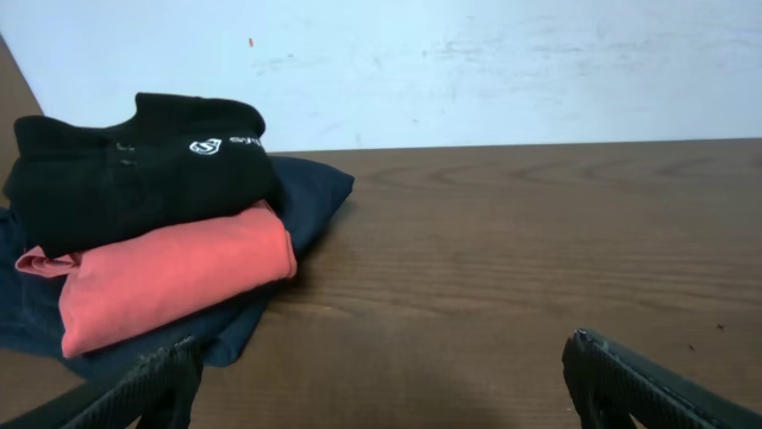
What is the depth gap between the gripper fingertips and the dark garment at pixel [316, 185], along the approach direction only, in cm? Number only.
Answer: 29.4
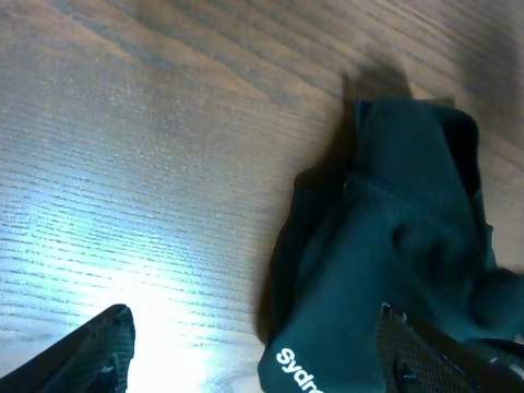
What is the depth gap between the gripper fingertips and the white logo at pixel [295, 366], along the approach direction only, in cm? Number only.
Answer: 9.1
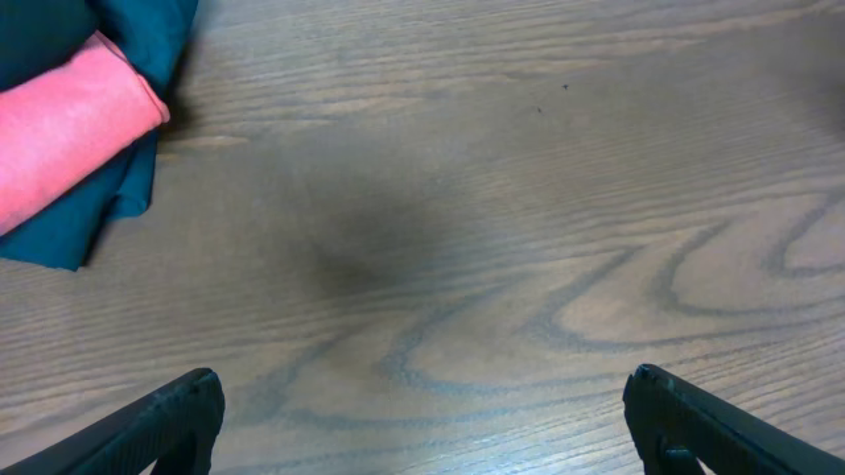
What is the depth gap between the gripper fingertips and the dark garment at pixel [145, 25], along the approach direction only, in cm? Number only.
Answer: 30.8
